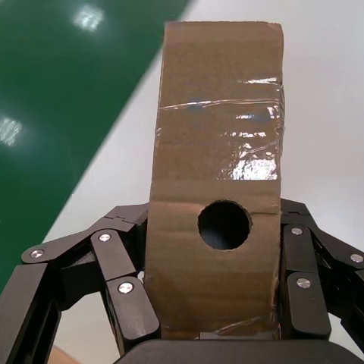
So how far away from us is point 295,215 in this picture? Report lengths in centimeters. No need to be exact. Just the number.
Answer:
14
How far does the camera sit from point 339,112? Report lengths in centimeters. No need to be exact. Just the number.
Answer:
41
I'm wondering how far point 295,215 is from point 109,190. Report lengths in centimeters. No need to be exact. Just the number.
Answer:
32
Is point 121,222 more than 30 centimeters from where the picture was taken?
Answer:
no
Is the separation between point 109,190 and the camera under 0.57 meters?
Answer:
yes
